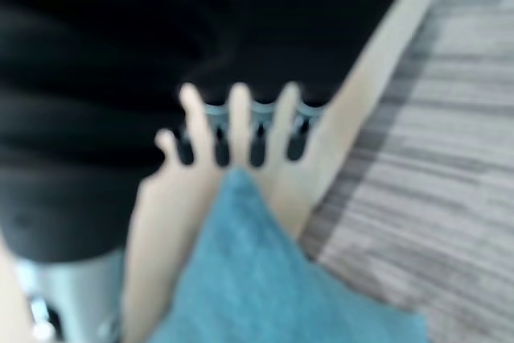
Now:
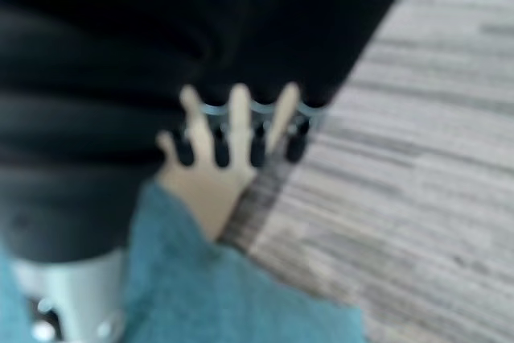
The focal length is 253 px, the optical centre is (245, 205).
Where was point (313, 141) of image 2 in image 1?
[374, 159]
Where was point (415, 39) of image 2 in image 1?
[479, 53]
